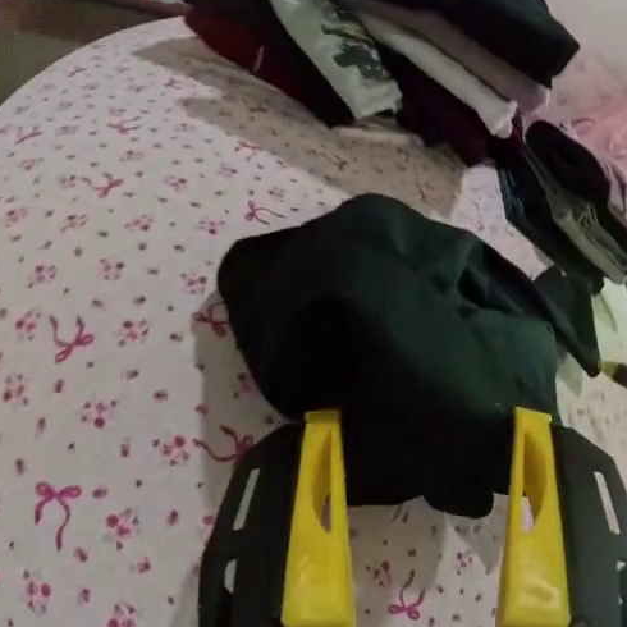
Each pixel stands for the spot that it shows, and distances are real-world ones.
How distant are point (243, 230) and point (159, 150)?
4.35 inches

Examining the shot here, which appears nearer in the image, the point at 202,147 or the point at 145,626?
the point at 145,626

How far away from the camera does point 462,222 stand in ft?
1.387

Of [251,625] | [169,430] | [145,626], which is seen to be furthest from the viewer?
[169,430]

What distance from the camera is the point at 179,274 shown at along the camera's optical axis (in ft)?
0.757

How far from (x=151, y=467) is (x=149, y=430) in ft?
0.061

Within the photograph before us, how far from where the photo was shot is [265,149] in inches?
13.20

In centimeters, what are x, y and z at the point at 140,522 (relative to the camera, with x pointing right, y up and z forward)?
(-8.9, -8.9, 14.7)

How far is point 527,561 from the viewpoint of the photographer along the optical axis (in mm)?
51

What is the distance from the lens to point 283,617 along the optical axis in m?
0.054

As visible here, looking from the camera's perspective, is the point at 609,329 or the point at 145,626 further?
the point at 609,329

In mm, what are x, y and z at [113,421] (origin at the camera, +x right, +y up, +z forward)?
(-105, -46, 170)

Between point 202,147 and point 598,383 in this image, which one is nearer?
point 202,147

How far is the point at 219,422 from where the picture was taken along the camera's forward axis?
7.44 inches

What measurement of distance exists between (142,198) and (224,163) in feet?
0.262

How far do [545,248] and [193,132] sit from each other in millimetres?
513

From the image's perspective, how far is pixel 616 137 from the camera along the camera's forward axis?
54.27 inches

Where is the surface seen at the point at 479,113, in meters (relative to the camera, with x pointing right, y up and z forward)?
(0.169, 0.244, 0.369)

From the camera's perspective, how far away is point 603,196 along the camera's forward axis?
1.382 feet

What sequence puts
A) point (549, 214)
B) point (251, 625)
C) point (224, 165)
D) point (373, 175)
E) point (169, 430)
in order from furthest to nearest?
point (549, 214) → point (373, 175) → point (224, 165) → point (169, 430) → point (251, 625)

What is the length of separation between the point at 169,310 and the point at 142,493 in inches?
4.03

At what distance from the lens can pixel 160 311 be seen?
0.696 feet
